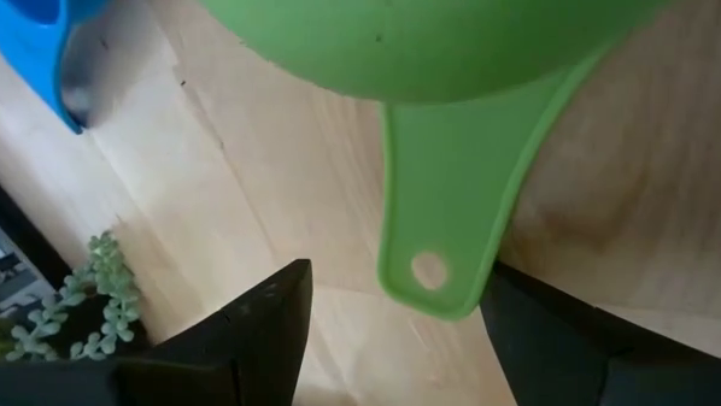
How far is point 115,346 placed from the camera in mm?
274

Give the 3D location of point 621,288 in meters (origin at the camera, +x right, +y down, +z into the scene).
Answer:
(0.058, 0.019, 0.084)

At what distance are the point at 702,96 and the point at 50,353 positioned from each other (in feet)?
1.16

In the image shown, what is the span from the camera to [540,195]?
8.2 centimetres

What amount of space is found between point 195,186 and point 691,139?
0.15m

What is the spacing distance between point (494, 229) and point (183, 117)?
0.10 metres

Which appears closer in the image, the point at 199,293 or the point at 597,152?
the point at 597,152

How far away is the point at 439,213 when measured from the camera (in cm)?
9.8

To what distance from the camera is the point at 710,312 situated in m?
0.08

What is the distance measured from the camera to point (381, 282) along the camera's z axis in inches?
4.59

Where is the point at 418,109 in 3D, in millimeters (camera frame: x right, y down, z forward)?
(13, -21, 86)

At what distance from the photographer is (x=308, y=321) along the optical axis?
94mm

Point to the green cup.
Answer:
(462,60)

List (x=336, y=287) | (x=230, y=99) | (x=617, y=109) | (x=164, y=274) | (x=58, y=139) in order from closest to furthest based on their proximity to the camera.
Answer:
1. (x=617, y=109)
2. (x=230, y=99)
3. (x=336, y=287)
4. (x=58, y=139)
5. (x=164, y=274)

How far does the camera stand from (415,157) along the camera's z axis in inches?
3.65

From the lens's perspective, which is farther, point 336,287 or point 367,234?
point 336,287

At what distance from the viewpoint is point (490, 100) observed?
0.08 m

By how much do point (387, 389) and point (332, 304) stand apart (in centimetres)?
4.8
